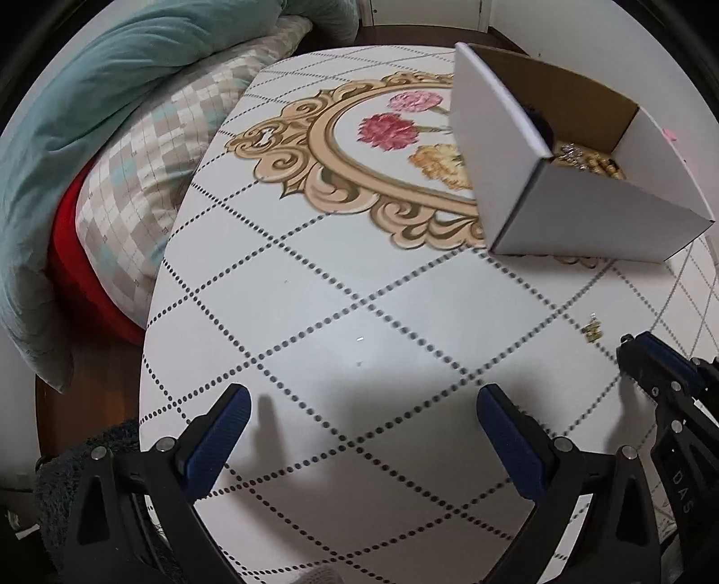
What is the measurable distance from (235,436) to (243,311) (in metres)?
0.07

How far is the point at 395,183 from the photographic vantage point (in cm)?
15.4

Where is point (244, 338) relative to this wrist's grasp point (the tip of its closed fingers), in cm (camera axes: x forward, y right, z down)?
(0.4, -6.2, -1.8)

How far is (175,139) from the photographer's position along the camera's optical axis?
0.20m

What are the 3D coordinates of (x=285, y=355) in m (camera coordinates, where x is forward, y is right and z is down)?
(0.130, -0.038, 0.024)

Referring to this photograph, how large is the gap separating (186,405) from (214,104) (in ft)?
1.02

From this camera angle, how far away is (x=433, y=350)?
0.406ft

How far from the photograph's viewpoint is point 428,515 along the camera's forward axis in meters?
0.10

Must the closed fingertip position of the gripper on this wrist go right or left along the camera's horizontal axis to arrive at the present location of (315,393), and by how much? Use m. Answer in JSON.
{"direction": "left", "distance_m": 0.022}

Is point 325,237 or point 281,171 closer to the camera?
point 325,237

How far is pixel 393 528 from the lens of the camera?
99 mm

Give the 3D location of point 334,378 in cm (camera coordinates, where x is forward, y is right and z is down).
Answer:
(12.4, -1.3, 3.4)

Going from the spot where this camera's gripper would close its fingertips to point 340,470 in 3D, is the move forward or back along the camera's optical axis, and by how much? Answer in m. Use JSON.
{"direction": "back", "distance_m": 0.019}

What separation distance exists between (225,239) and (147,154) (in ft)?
0.54

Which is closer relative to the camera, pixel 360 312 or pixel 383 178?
pixel 360 312

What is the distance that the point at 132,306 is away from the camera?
203 millimetres

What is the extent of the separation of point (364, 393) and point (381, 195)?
10.9cm

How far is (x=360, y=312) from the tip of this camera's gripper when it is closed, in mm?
31

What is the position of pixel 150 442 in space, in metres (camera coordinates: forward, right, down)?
(0.121, -0.135, 0.088)

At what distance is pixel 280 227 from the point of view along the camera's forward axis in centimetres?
15.3

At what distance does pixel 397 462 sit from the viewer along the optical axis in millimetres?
110

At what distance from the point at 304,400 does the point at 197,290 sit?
0.09 m

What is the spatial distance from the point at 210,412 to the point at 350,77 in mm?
295

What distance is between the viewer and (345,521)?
0.10 m
